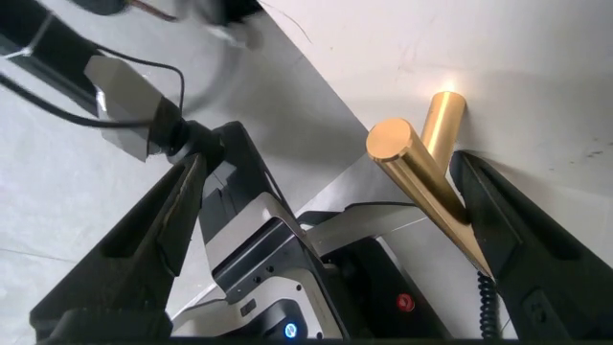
**Now determine: pixel (409, 267) or pixel (351, 149), which is farther from the camera?**
Pixel (351, 149), by depth.

**Does pixel (454, 273) fall at a range of less than 300 millimeters from the camera? True or false?**
false

**Camera distance of pixel (254, 302)?**
It's 511 millimeters away.

**Could you estimate how far pixel (266, 197) is from the camera?**
I'd say 541 millimeters.

**Pixel (188, 99) — depth?**
I'd estimate 674 millimeters.

**How far into the scene is pixel (260, 227), counting from the camera?**
Roughly 514 millimeters from the viewpoint.

